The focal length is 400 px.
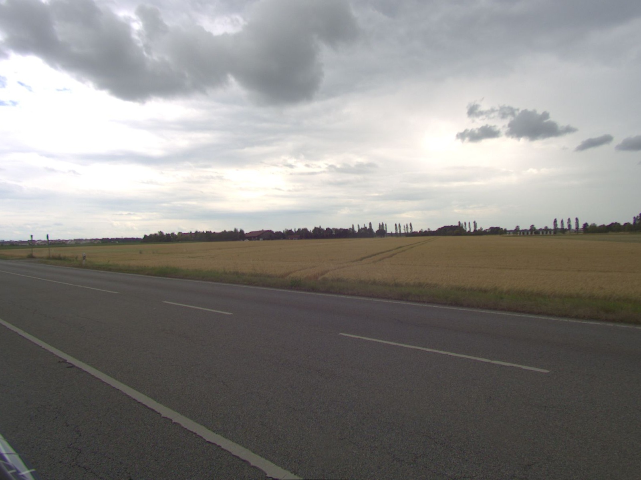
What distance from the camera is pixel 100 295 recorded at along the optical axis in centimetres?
1233

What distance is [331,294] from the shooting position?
1203 centimetres

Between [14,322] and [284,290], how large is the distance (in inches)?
291

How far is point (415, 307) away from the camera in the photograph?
9.44 m

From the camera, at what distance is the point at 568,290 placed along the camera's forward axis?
11.6 metres

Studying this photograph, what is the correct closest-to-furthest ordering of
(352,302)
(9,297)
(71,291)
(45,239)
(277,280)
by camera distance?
(352,302), (9,297), (71,291), (277,280), (45,239)

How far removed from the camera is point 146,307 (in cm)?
967

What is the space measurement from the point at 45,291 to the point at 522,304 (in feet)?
47.8

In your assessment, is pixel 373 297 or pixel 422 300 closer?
pixel 422 300

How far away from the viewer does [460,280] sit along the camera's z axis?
1453cm

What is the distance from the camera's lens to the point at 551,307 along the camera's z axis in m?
8.73

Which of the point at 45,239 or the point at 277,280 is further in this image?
the point at 45,239

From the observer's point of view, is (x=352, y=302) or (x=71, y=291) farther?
(x=71, y=291)

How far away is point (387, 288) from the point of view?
1274 centimetres

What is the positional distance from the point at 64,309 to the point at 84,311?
1.79 feet

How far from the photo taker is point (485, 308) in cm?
920

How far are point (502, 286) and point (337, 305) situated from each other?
6.24 metres

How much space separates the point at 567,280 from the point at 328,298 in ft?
28.1

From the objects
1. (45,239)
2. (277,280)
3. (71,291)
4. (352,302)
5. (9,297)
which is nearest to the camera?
(352,302)

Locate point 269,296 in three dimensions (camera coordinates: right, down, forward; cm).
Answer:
(-151, 160, 1171)

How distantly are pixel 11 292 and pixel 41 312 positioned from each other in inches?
224

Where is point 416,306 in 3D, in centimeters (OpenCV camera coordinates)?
(228, 153, 960)

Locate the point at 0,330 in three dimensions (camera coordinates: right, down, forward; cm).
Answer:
(-569, 156, 698)
